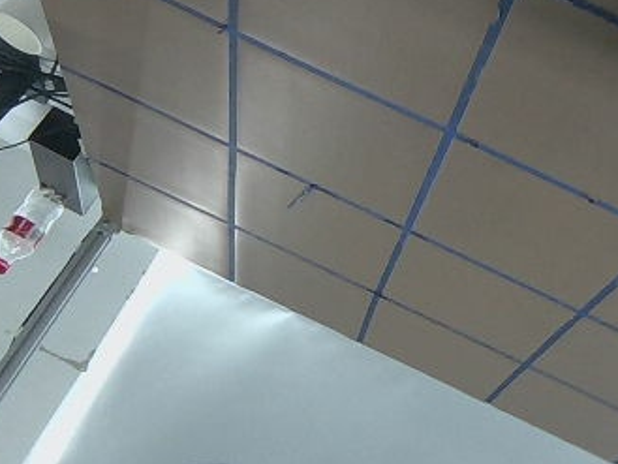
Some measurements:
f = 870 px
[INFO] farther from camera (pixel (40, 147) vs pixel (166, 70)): Pixel (40, 147).
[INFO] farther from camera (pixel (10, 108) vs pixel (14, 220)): Pixel (14, 220).
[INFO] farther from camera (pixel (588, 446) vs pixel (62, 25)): Pixel (588, 446).
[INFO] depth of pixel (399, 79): 0.82 m.
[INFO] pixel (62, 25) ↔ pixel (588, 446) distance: 1.04 m.
